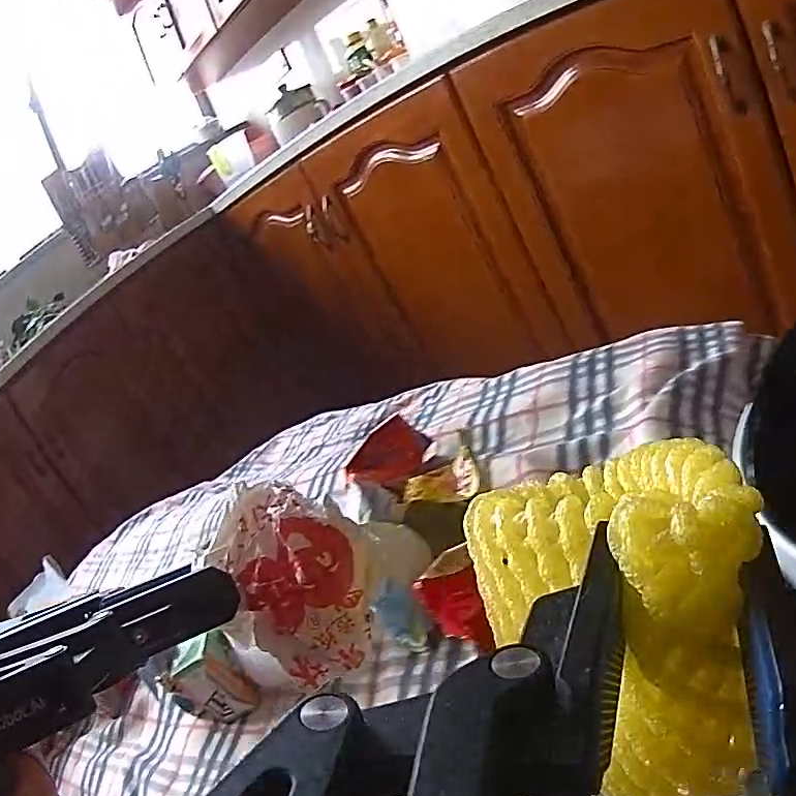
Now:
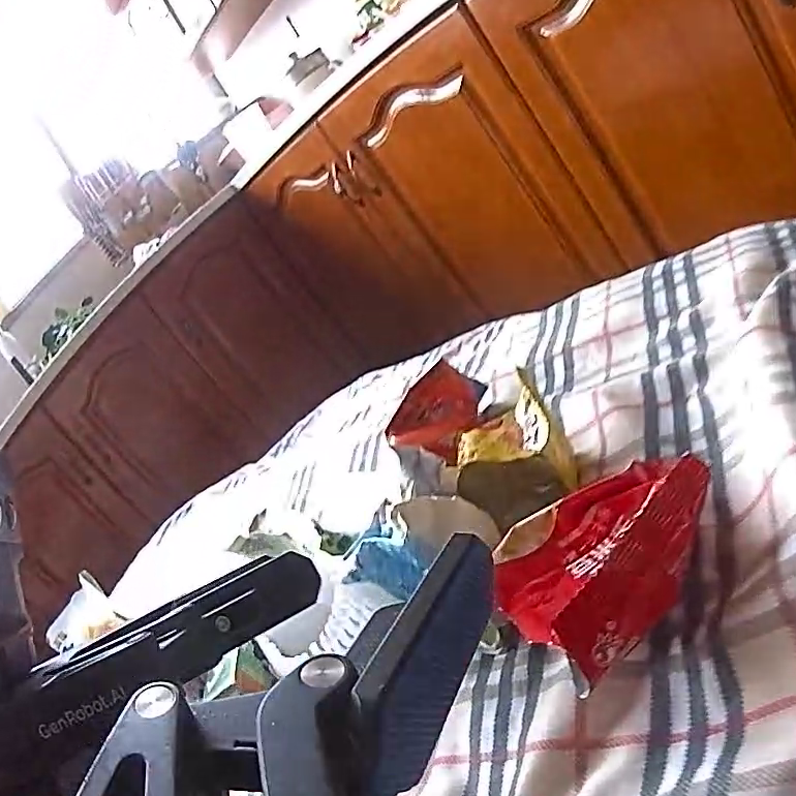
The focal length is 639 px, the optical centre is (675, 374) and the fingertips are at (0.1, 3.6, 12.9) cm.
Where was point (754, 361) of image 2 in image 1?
[643, 445]
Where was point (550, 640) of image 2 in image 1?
[464, 635]
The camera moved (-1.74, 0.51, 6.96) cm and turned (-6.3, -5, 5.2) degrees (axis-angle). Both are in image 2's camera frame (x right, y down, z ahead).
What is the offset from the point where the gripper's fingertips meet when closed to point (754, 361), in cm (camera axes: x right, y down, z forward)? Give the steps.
Same point in image 1: (643, 445)
Lens distortion: small
Corrected for the turn = (643, 445) rotated by (6.3, 5, -5.2) degrees = (702, 375)
Shift in x = 702 - 754 = -52 px
Pixels from centre = 702 - 675 = 27 px
Depth = (focal length * move right - pixels from centre * move ahead) / shift = (639 * (-1.74) - 27 * 6.96) / (-52) = (-1111.86 - 187.92) / (-52) = -1299.78 / (-52) = 25.0 cm
Right of the camera = (x - centre x) * depth / focal length = (754 - 675) * 25.0 / 639 = 3.1 cm
Down from the camera = (y - centre y) * depth / focal length = (361 - 374) * 25.0 / 639 = -0.5 cm
Offset = (right, down, depth) - fingertips = (3.1, -0.5, 25.0) - (0.1, 3.6, 12.9) = (3.0, -4.1, 12.1) cm
Between the fingers? no
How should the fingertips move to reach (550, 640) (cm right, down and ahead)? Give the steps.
Same point in image 1: (464, 635)
Lens distortion: too large to triangulate
Depth ~ 17.3 cm
Right of the camera ~ -3.7 cm
Down from the camera ~ 7.8 cm
Offset = (right, down, depth) - fingertips = (-3.7, 7.8, 17.3) - (0.1, 3.6, 12.9) = (-3.8, 4.2, 4.4) cm
Between the fingers? no
